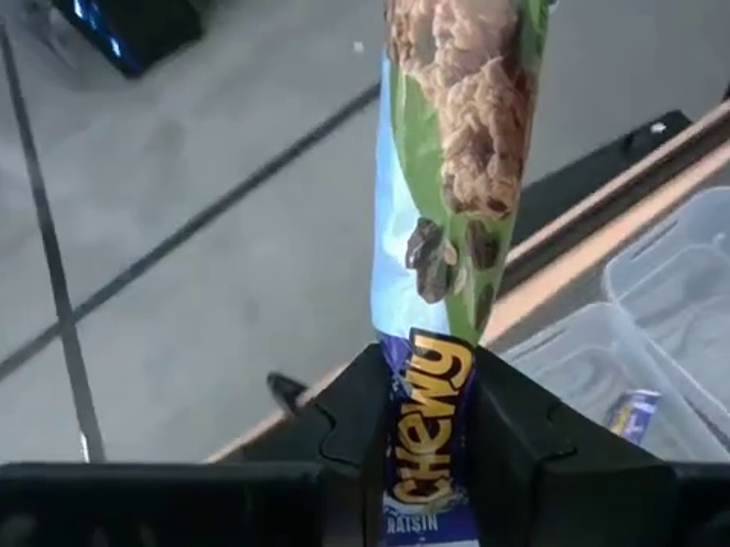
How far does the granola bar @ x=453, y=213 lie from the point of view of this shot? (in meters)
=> I'd say 0.08 metres.
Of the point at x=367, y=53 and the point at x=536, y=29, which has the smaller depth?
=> That's the point at x=536, y=29.
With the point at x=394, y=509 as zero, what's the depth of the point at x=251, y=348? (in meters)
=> By about 1.49 metres.
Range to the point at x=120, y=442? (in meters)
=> The point at x=120, y=442 sits about 1.60 metres away.
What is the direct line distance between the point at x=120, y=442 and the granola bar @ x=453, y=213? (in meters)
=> About 1.81 metres, straight-line.
